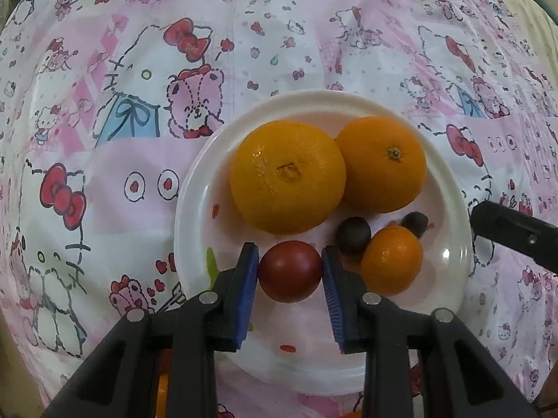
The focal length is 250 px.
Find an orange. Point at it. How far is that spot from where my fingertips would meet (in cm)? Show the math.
Where the fingertips would meet: at (287, 254), depth ≈ 13.1 cm
Orange: at (287, 174), depth ≈ 11.2 cm
Forward = object depth − fingertip depth = 11.2 − 13.1 = -1.9 cm
Right of the fingertips ≈ 0.0 cm
Down from the fingertips ≈ -4.2 cm
Total distance = √(forward² + right² + down²) = √((-1.9)² + 0.0² + (-4.2)²) = 4.6 cm
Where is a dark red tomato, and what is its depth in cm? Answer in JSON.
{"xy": [290, 269], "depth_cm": 10.9}
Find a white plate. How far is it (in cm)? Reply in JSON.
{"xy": [317, 368], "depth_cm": 11.3}
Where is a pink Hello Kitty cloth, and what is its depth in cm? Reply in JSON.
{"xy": [141, 42], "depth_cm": 16.1}
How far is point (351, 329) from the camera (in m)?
0.07
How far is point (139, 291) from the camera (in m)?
0.12
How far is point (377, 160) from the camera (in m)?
0.13
